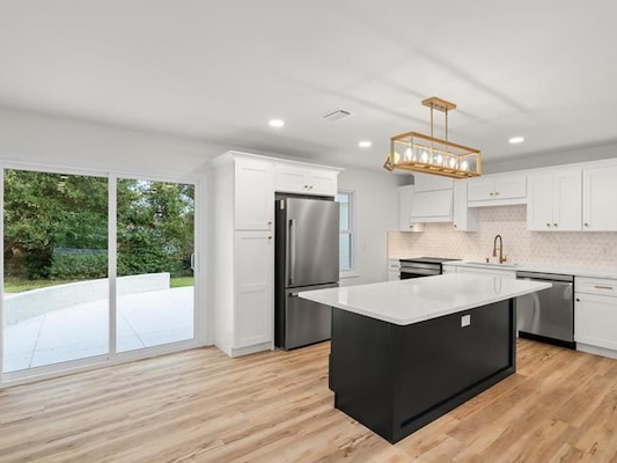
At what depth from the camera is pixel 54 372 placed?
3.60 metres

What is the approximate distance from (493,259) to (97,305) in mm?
5219

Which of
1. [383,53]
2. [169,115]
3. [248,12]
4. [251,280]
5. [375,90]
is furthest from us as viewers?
[251,280]

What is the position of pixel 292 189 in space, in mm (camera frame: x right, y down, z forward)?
(-192, -520, 4470)

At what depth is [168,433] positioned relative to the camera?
256 cm

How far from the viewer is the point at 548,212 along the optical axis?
4484 mm

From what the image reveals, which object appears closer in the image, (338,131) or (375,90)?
(375,90)

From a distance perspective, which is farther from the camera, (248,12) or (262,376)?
(262,376)

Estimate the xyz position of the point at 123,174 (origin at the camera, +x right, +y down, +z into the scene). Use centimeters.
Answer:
(-197, -61, 397)

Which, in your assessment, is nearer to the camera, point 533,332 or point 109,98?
point 109,98

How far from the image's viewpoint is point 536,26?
1839mm

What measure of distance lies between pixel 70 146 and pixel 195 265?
1.75 meters

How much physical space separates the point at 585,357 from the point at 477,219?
2366 millimetres

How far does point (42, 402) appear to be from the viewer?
3083 mm

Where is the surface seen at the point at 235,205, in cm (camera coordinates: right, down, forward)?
(-80, -29, 404)

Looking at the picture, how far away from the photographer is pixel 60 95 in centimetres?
301

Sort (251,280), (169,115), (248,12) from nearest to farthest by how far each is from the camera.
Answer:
(248,12) < (169,115) < (251,280)

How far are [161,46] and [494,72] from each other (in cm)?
214

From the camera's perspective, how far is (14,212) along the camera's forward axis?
3.51 metres

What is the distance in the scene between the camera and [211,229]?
449cm

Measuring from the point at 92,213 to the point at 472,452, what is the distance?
13.1 feet

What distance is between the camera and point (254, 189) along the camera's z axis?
4172mm

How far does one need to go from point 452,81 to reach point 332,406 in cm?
263
